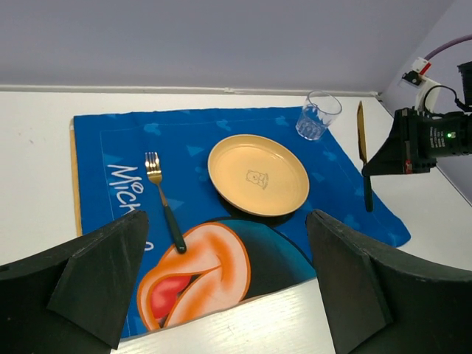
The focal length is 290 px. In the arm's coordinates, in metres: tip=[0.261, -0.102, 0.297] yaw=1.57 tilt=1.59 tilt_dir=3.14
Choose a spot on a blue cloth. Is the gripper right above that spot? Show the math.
Blue cloth: pixel (112, 141)
Spot straight below the gripper: (178, 335)
Offset right in the image ~ -0.159 m
Offset up in the image ~ 0.311 m
Image right, in the arm's axes = (cos(yaw), sin(yaw)) = (cos(1.57), sin(1.57)) = (0.001, 1.000)
Image up, in the arm's axes = (-sin(yaw), cos(yaw)) = (-1.000, 0.001)
Move = offset right * image right + offset up * image up = -0.159 * (0.001, 1.000) + 0.311 * (-1.000, 0.001) = (-0.311, -0.159) m
Target = tip + move = (0.261, -0.102) + (-0.311, -0.159) = (-0.050, -0.261) m
Length of the move = sqrt((-0.311)**2 + (-0.159)**2) = 0.349 m
Lined up (within 0.02 m)? 0.349 >= 0.02, so no
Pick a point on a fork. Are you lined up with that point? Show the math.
Fork: pixel (153, 167)
Spot straight below the gripper: (178, 335)
Offset right in the image ~ -0.078 m
Offset up in the image ~ 0.262 m
Image right, in the arm's axes = (cos(yaw), sin(yaw)) = (cos(1.57), sin(1.57)) = (0.001, 1.000)
Image up, in the arm's axes = (-sin(yaw), cos(yaw)) = (-1.000, 0.001)
Move = offset right * image right + offset up * image up = -0.078 * (0.001, 1.000) + 0.262 * (-1.000, 0.001) = (-0.262, -0.078) m
Target = tip + move = (0.261, -0.102) + (-0.262, -0.078) = (-0.001, -0.180) m
Length of the move = sqrt((-0.262)**2 + (-0.078)**2) = 0.273 m
Lined up (within 0.02 m)? 0.273 >= 0.02, so no
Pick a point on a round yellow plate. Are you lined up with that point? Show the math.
Round yellow plate: pixel (256, 173)
Spot straight below the gripper: (178, 335)
Offset right in the image ~ 0.115 m
Offset up in the image ~ 0.291 m
Image right, in the arm's axes = (cos(yaw), sin(yaw)) = (cos(1.57), sin(1.57)) = (0.001, 1.000)
Image up, in the arm's axes = (-sin(yaw), cos(yaw)) = (-1.000, 0.001)
Move = offset right * image right + offset up * image up = 0.115 * (0.001, 1.000) + 0.291 * (-1.000, 0.001) = (-0.291, 0.115) m
Target = tip + move = (0.261, -0.102) + (-0.291, 0.115) = (-0.030, 0.013) m
Length of the move = sqrt((-0.291)**2 + 0.115**2) = 0.313 m
Lined up (within 0.02 m)? 0.313 >= 0.02, so no
